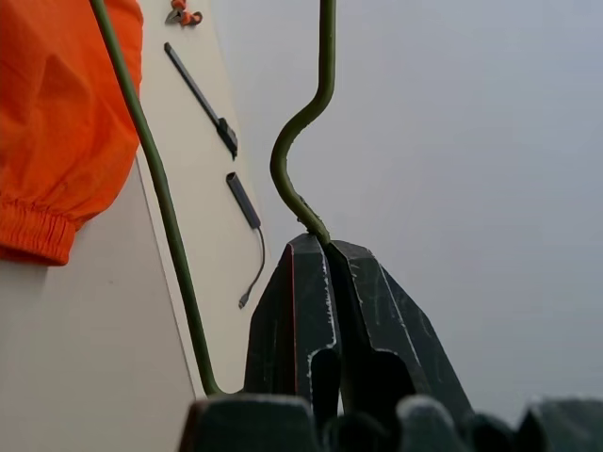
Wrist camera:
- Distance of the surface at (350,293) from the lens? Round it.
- Estimated at 7 centimetres.
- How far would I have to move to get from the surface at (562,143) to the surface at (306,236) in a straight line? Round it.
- Approximately 71 centimetres.
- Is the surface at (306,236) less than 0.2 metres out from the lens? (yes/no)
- Yes
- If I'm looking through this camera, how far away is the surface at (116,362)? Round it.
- Looks like 28 centimetres.
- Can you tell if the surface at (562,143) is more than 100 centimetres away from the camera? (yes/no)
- No
